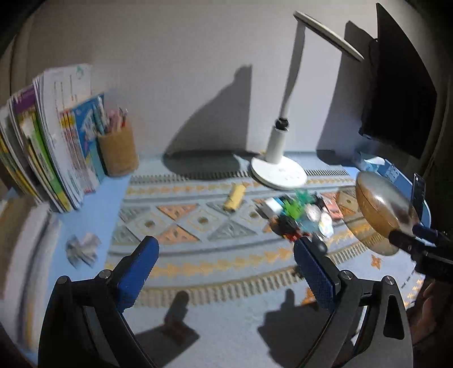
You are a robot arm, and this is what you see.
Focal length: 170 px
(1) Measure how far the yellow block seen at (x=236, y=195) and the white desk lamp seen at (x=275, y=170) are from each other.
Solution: 150 mm
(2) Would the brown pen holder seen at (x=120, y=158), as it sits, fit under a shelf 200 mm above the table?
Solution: yes
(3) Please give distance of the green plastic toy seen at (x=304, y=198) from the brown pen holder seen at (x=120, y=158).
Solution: 429 mm
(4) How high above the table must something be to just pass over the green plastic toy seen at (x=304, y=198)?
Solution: 50 mm
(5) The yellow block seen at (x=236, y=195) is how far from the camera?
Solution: 365 mm
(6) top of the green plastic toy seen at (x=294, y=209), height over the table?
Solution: 32 mm
